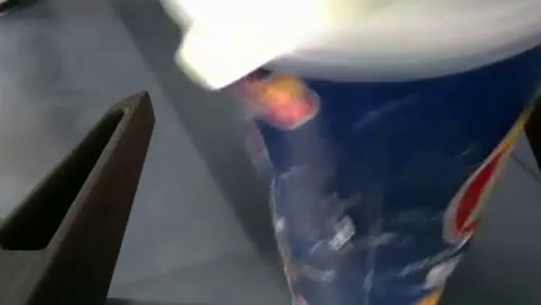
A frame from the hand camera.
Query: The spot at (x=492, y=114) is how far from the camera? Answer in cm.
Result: Around 7.8 centimeters
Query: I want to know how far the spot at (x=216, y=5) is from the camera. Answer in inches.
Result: Around 2.8 inches
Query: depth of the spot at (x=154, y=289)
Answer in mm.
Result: Around 259 millimeters
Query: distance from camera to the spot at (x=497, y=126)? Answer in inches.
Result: Around 3.2 inches
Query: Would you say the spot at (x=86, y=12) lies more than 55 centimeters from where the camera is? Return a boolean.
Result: False
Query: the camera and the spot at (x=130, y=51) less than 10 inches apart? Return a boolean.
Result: False
